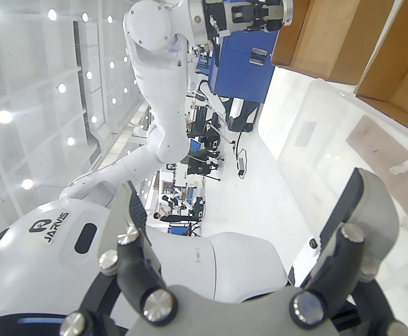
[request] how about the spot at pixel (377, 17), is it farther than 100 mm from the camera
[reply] yep
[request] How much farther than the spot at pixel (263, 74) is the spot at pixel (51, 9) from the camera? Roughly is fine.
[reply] 2821 mm
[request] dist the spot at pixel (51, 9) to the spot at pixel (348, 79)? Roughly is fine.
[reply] 5976 mm
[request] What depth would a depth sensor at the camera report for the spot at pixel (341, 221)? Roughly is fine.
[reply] 79 mm
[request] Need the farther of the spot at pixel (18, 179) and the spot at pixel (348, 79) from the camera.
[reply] the spot at pixel (18, 179)
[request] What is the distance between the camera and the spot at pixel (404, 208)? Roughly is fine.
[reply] 246 mm
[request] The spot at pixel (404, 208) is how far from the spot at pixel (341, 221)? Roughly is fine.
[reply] 282 mm
